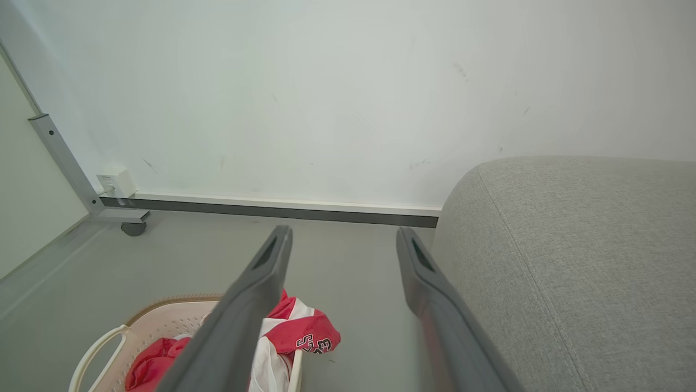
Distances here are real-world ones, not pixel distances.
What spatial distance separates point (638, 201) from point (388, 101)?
47.8 centimetres

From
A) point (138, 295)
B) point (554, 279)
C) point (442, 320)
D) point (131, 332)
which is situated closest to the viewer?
point (442, 320)

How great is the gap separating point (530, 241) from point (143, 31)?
888 mm

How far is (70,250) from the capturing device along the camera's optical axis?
759 millimetres

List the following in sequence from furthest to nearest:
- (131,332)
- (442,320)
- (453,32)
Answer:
(453,32) > (131,332) > (442,320)

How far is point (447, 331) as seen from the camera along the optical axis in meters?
0.07

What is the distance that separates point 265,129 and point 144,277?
0.51 m

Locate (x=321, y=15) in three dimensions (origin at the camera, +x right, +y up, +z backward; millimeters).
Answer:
(-52, 415, -537)

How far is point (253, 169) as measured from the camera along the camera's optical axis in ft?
2.57

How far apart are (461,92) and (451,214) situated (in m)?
0.32

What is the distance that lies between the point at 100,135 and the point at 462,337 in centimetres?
112.5

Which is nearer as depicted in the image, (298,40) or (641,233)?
(641,233)

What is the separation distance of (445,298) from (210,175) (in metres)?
0.89

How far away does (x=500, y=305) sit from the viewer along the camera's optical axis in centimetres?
26.1

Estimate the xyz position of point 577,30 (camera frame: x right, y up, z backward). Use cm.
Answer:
(43.9, 35.5, -47.3)

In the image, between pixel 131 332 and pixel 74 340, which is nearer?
pixel 131 332

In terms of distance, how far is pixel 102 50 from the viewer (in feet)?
2.12

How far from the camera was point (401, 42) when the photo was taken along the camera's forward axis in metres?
0.54

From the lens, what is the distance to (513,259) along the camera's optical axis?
0.28 metres

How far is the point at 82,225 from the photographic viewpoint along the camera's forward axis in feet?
2.58

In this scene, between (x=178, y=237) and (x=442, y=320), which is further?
(x=178, y=237)

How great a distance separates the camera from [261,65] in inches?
24.12

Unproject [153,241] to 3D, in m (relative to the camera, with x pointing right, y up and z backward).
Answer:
(-0.598, -0.075, -0.812)
